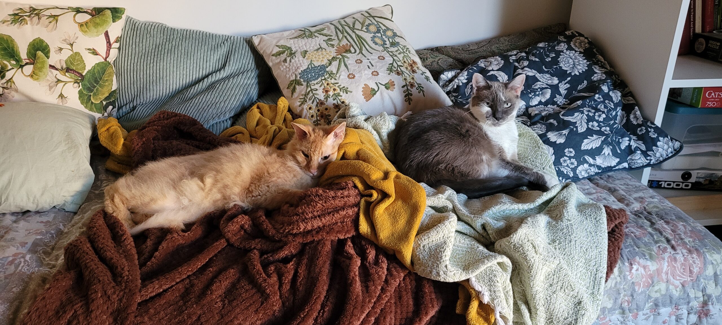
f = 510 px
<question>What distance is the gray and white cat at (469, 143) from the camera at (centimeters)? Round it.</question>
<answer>110cm</answer>
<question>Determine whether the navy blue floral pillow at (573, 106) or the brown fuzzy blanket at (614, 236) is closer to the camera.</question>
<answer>the brown fuzzy blanket</answer>
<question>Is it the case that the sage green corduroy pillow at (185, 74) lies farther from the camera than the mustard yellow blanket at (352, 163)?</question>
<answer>yes</answer>
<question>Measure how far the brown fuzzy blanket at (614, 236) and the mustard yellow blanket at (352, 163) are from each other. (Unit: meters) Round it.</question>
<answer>0.49m</answer>
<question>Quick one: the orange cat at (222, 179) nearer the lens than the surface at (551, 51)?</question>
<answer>yes</answer>
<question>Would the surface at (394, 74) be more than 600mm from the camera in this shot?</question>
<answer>yes</answer>
